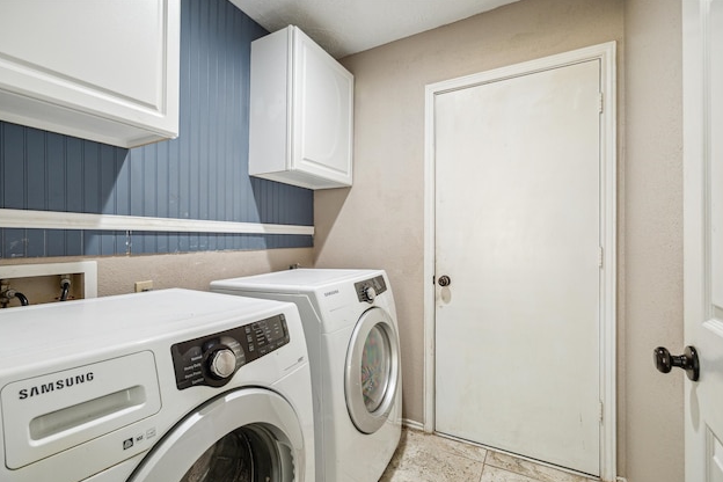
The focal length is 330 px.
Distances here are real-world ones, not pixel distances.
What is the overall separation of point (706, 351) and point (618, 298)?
103 cm

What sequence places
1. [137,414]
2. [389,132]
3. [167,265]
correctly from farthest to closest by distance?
[389,132] > [167,265] > [137,414]

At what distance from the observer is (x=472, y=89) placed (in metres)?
1.91

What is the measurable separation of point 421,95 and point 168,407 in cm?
203

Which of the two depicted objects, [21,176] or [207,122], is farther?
[207,122]

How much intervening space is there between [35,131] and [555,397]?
8.19 feet

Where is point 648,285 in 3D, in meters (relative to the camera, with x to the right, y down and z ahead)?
(1.11, 0.17, 1.26)

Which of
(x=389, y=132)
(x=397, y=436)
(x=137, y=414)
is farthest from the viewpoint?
(x=389, y=132)

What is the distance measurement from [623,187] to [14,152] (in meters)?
2.42

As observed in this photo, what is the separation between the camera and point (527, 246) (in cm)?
176

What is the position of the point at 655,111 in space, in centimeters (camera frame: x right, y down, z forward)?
(107, -47, 119)

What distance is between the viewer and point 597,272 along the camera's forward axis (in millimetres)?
1605

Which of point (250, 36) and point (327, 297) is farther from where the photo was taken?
point (250, 36)

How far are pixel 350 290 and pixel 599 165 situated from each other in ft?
4.43

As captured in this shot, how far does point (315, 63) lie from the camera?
1900 mm

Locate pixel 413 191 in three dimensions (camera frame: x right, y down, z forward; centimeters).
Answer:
(33, -31, 208)

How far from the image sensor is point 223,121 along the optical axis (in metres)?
1.72

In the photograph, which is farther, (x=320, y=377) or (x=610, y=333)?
(x=610, y=333)

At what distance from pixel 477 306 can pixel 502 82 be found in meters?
1.27

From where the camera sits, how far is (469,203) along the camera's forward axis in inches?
75.2

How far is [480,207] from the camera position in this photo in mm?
1882

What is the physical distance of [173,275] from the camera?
1501 millimetres
